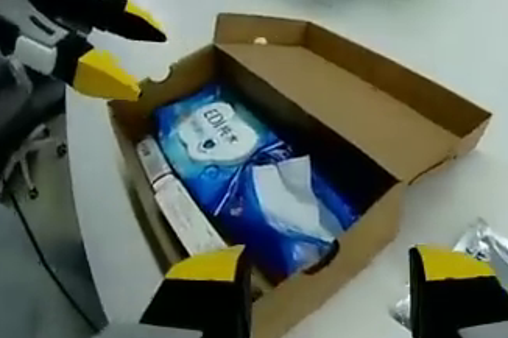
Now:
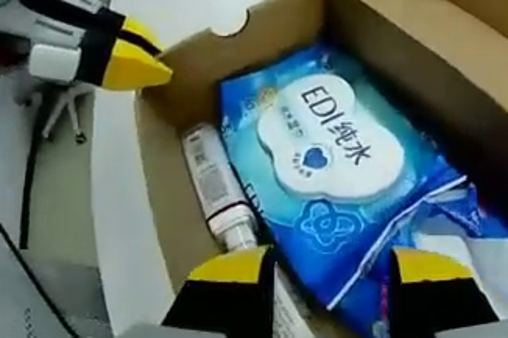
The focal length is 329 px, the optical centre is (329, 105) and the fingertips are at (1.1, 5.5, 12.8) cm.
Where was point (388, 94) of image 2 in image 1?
[253, 109]
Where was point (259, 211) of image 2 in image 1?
[179, 174]
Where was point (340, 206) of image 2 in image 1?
[222, 166]
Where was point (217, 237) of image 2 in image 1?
[156, 192]
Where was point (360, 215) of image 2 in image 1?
[233, 169]
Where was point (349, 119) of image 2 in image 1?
[229, 123]
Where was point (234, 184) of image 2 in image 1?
[165, 163]
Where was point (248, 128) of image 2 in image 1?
[173, 135]
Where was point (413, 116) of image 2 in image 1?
[265, 119]
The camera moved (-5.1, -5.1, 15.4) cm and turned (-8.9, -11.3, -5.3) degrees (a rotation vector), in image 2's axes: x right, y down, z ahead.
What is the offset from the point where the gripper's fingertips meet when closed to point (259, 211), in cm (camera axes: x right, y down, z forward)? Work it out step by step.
Same point in image 1: (179, 174)
Lens distortion: significant, but it mostly cancels in the depth
Corrected for the turn = (179, 174) rotated by (8.9, 11.3, 5.3) degrees = (251, 109)
Shift in y = 109 - 211 = -102 px
Pixels from centre = 109 - 105 = 4 px
Depth = (focal length * move down - pixels from centre * move ahead) / shift = (329 * (-5.1) - 4 * 15.4) / (-102) = (-1677.9 - 61.6) / (-102) = -1739.5 / (-102) = 17.1 cm
Right of the camera: about -3.8 cm
Down from the camera: about 5.8 cm
From the fingertips = (right, down, depth) - fingertips = (-3.8, 5.8, 17.1) - (1.1, 5.5, 12.8) = (-4.9, 0.3, 4.3) cm
Between the fingers? no
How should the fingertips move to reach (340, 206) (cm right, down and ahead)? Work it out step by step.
Same point in image 1: (222, 166)
Lens distortion: small
Corrected for the turn = (222, 166) rotated by (8.9, 11.3, 5.3) degrees = (289, 106)
Shift in y = 106 - 206 = -100 px
Pixels from centre = 106 - 105 = 1 px
Depth = (focal length * move down - pixels from centre * move ahead) / shift = (329 * (-5.1) - 1 * 15.4) / (-100) = (-1677.9 - 15.4) / (-100) = -1693.3 / (-100) = 16.9 cm
Right of the camera: about 0.6 cm
Down from the camera: about 5.4 cm
From the fingertips = (right, down, depth) - fingertips = (0.6, 5.4, 16.9) - (1.1, 5.5, 12.8) = (-0.5, -0.1, 4.1) cm
Between the fingers? no
